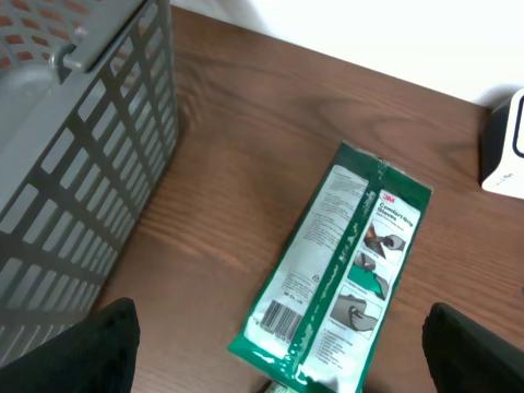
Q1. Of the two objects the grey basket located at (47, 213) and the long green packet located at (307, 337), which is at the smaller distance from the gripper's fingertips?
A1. the grey basket

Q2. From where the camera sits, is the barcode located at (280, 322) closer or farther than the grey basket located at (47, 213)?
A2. farther

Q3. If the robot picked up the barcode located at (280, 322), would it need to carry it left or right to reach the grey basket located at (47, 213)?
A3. left

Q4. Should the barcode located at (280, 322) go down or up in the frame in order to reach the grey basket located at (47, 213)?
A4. up

